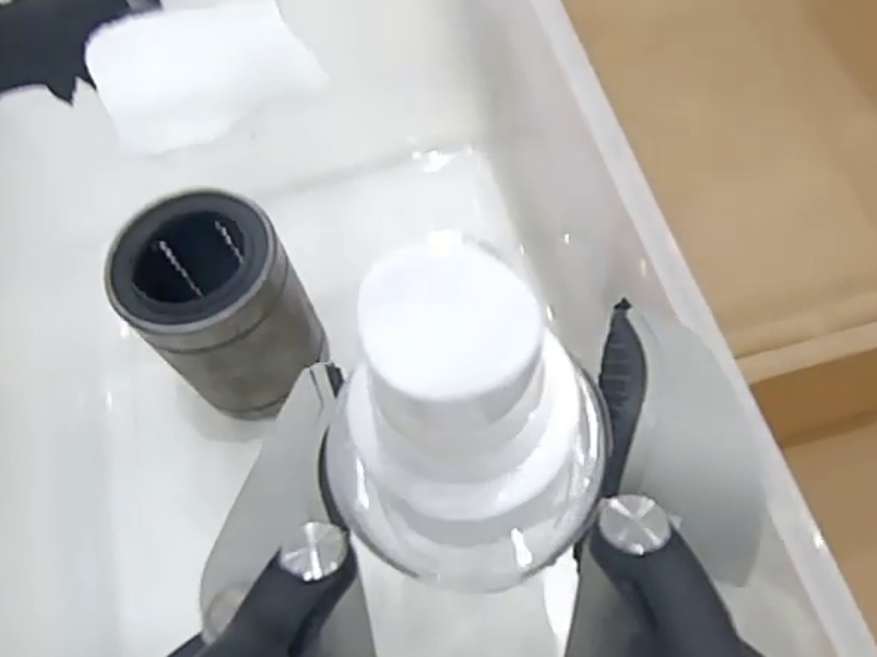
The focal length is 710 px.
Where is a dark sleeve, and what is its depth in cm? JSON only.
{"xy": [214, 315], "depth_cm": 19.9}
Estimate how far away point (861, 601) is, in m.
0.23
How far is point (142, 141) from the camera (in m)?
0.26
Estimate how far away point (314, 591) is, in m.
0.08
